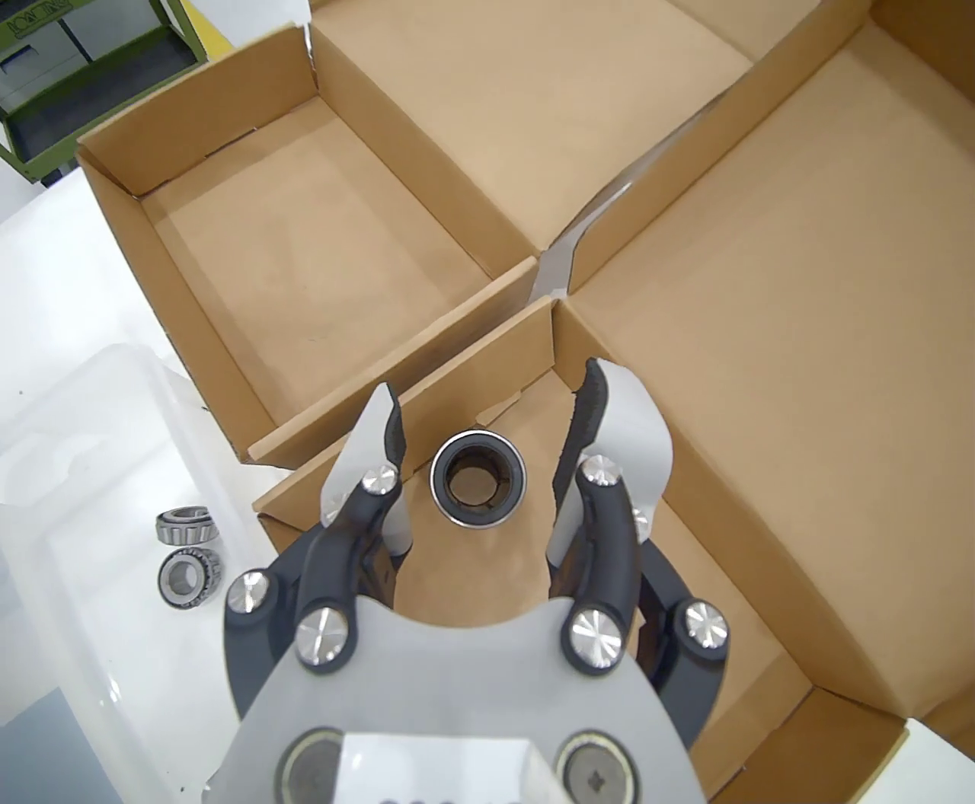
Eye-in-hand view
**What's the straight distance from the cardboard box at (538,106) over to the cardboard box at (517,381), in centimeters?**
19.1 cm.

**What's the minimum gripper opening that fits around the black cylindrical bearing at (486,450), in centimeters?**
5.0 cm.

